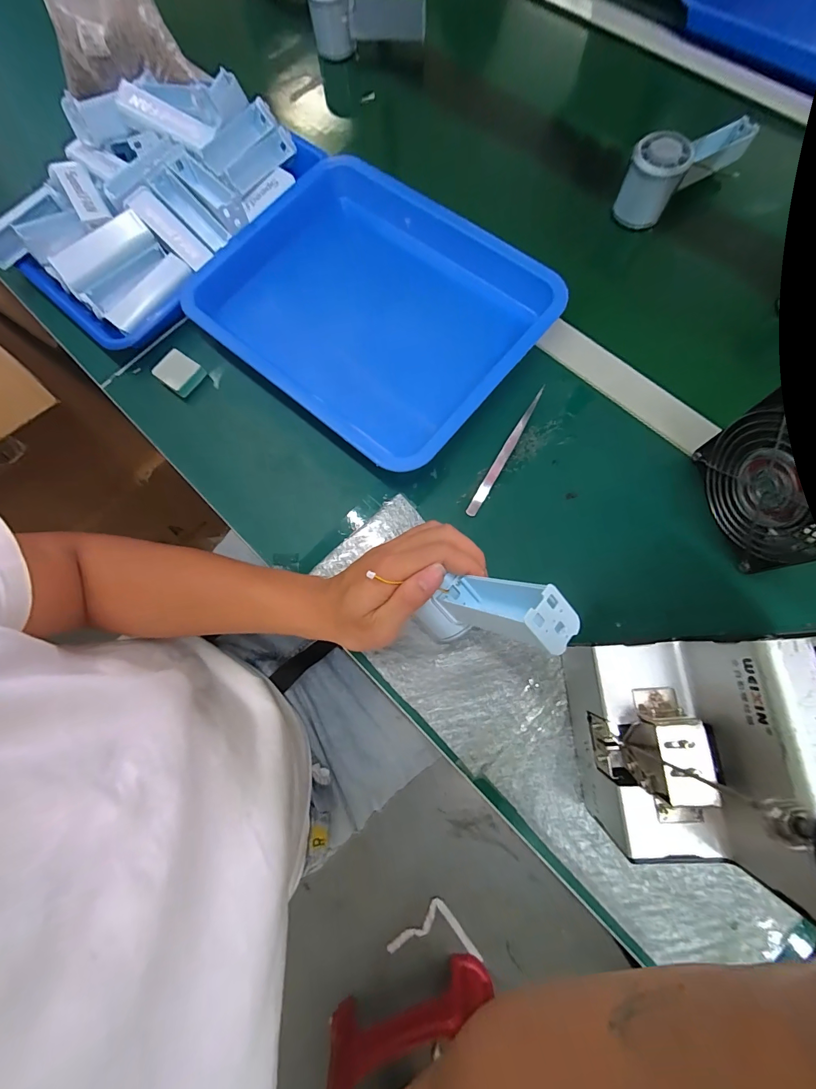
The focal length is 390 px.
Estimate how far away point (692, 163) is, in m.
0.394
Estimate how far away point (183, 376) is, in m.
0.407
